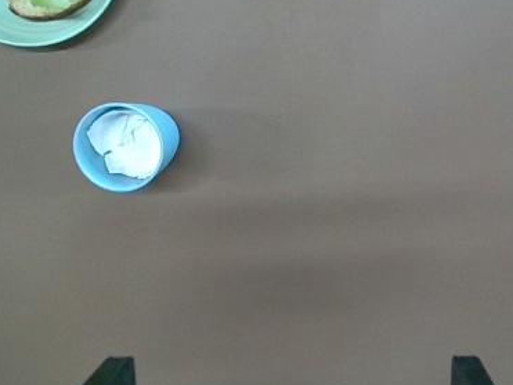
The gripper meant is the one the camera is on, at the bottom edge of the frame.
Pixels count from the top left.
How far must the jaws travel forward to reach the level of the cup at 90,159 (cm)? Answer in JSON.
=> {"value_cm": 33.5}
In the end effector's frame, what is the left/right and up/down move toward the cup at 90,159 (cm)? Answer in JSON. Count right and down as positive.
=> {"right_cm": -21.1, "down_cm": -3.8}
